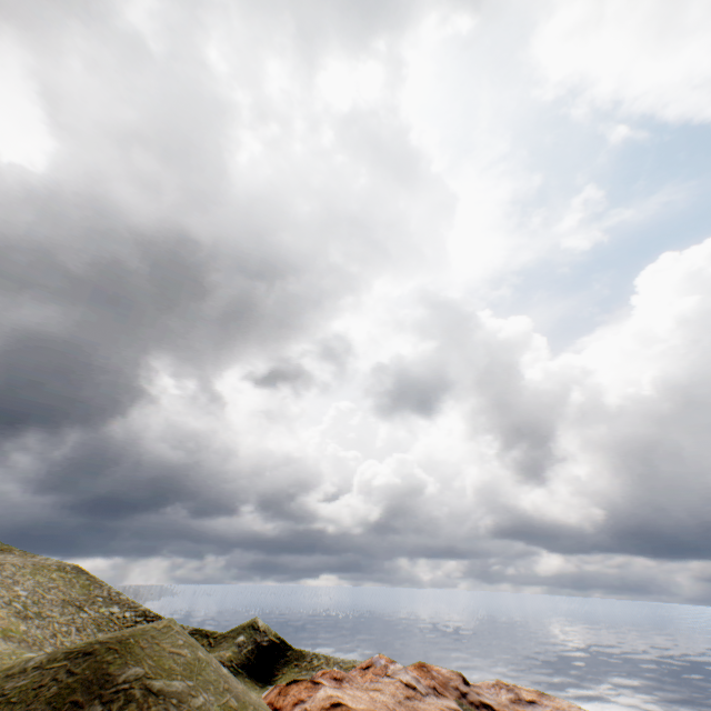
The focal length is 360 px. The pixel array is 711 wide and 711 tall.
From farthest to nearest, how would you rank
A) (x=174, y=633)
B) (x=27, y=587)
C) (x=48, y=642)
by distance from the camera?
(x=27, y=587) > (x=48, y=642) > (x=174, y=633)

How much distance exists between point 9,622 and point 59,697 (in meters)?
25.1

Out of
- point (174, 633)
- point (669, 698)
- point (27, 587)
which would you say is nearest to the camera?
point (174, 633)

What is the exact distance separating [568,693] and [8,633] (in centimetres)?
10351

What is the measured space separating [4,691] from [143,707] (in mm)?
7308

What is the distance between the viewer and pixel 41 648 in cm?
3178

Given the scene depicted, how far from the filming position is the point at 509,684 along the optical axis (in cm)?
3800

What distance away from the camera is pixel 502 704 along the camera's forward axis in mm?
34781

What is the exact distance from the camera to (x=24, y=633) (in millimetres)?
32500

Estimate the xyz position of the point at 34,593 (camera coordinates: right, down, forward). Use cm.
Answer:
(-3556, 2644, 3944)

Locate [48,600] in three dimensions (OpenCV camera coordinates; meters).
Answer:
(-34.02, 27.13, 39.38)

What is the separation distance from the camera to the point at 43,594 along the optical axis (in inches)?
1572

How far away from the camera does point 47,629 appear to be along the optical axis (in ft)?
116

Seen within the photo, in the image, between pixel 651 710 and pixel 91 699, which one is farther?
pixel 651 710

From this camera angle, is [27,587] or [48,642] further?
[27,587]

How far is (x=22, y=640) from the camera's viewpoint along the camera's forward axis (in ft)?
102

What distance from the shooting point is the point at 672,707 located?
73.4 m

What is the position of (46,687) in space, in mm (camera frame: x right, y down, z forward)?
(-15298, 16397, 17578)

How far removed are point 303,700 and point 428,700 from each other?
11.8 metres

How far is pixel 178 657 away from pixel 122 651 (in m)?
3.18

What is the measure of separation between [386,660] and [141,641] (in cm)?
2200

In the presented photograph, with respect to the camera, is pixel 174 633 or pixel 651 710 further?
pixel 651 710

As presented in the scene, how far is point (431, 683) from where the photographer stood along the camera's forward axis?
31844 millimetres
